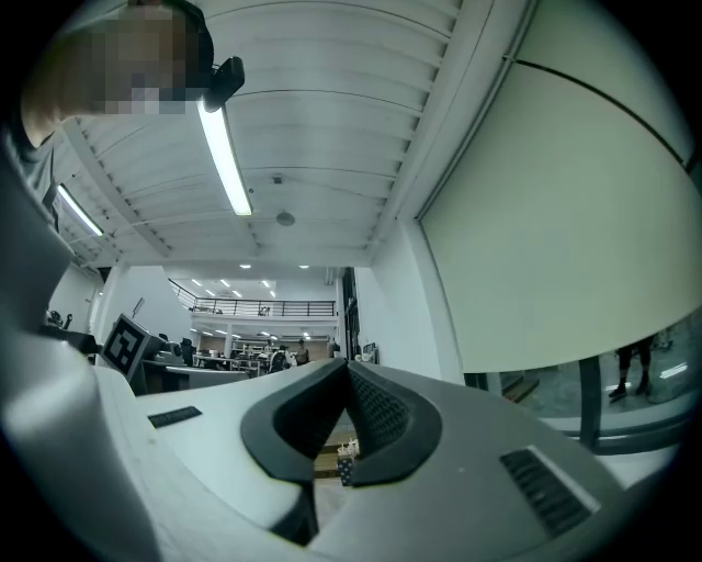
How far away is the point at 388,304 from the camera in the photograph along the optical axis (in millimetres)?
2058

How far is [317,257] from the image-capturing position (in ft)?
8.483

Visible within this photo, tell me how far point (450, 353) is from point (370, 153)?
186.5 centimetres

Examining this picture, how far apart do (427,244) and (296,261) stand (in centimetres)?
184.9

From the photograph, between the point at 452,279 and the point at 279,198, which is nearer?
the point at 452,279

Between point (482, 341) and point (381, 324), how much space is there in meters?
1.474

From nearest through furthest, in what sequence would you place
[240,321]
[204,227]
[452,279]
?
[452,279]
[204,227]
[240,321]

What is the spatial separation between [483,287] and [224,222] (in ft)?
9.413

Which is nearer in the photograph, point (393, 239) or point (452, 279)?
point (452, 279)

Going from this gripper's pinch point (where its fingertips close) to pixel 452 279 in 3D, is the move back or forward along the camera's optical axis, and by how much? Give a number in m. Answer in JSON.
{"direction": "forward", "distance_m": 1.140}

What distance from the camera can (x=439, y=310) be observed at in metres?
1.264

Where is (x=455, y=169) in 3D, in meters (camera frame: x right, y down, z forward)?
(0.905, -0.913, 1.084)

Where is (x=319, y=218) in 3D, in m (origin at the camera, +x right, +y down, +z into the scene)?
(-0.353, -0.776, 2.050)

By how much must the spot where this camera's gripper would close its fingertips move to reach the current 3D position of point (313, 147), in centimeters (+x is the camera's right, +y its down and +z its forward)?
(-29.4, -122.1, 112.3)

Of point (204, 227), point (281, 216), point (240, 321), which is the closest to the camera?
point (281, 216)

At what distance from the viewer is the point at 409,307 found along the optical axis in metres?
1.561

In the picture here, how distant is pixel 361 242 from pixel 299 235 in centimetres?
93.8

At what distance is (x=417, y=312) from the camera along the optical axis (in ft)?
4.660

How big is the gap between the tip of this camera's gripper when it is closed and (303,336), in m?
4.334

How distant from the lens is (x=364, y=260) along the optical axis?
2.682 meters

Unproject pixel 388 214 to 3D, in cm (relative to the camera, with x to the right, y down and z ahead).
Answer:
(48.8, -75.5, 183.2)

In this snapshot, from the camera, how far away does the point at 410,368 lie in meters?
1.449

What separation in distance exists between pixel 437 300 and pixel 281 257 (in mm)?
2199

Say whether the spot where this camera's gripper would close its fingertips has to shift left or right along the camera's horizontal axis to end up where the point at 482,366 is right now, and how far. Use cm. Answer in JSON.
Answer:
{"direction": "right", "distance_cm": 93.6}

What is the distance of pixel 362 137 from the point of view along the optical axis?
46.55 inches

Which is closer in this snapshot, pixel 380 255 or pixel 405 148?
pixel 405 148

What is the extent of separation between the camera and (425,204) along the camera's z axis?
5.013 ft
